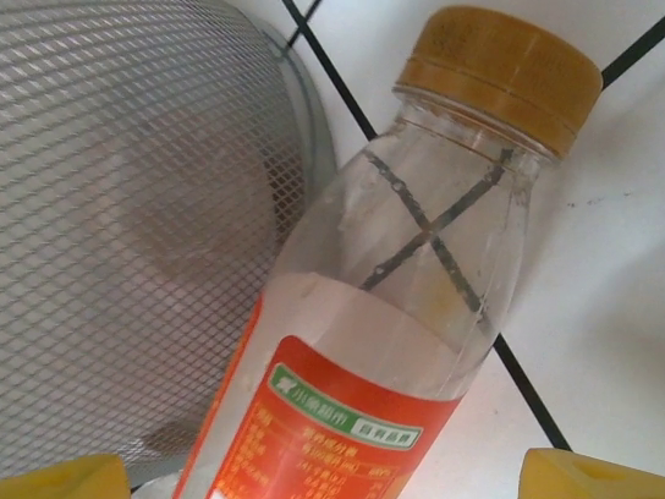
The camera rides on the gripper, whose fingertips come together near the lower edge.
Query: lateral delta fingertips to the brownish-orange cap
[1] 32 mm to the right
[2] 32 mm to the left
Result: [1]
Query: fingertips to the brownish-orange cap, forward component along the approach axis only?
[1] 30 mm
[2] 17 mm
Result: [1]
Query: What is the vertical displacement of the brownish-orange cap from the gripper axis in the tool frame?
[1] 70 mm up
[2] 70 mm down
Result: [1]
